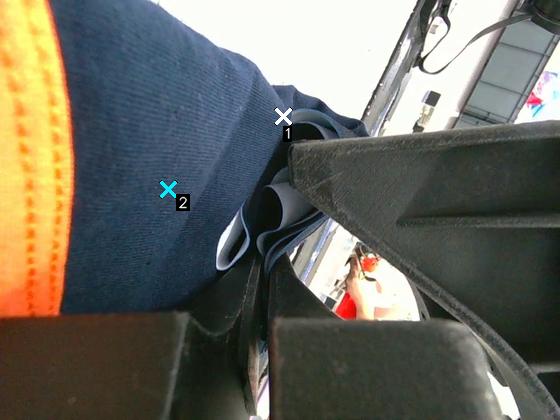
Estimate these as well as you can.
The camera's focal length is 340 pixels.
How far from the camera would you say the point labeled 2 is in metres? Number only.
0.07
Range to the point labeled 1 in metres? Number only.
0.10
